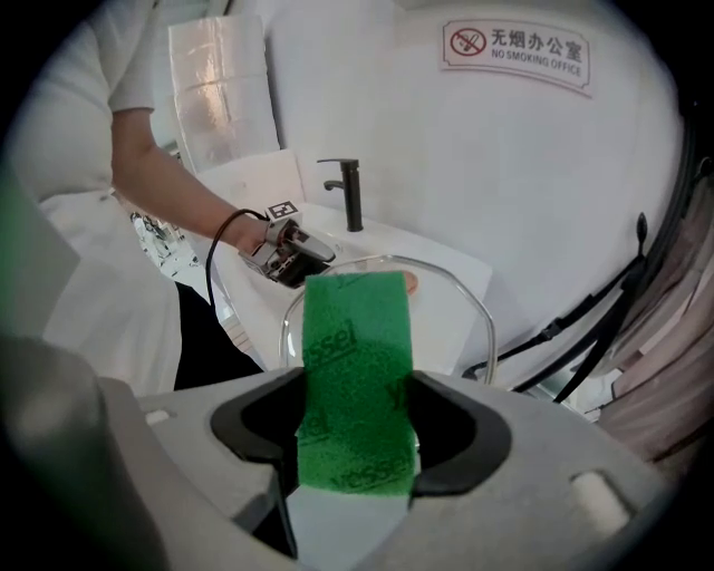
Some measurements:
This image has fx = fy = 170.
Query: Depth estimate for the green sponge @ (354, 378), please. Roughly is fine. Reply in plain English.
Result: I'd estimate 9 centimeters.
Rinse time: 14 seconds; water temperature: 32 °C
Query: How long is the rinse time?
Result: 14 seconds
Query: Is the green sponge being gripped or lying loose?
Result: Being gripped
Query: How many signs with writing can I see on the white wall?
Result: One
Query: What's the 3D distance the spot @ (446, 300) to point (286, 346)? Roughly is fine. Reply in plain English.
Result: The distance is about 26 centimeters.
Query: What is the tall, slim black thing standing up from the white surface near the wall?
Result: It is a black tap.
